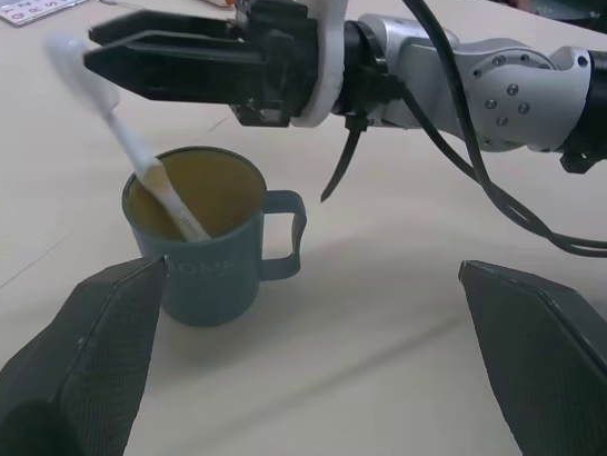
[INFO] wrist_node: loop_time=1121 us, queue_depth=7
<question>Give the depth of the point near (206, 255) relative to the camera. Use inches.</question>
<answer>9.1in.</answer>
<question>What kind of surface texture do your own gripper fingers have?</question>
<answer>They have a fine ribbed or mesh-like texture on their dark surfaces.</answer>
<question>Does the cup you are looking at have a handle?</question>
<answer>Yes, on its right side.</answer>
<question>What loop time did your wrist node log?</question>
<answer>The logged loop time was 1121 us.</answer>
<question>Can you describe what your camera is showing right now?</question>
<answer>A blue-grey mug stands on a pale tabletop with a toothbrush-like object, white at the blurry top end, leaning in it. Another robot arm with black gripper fingers and loose black cables reaches in from the upper right. My own two dark gripper fingers show at the lower left and right edges.</answer>
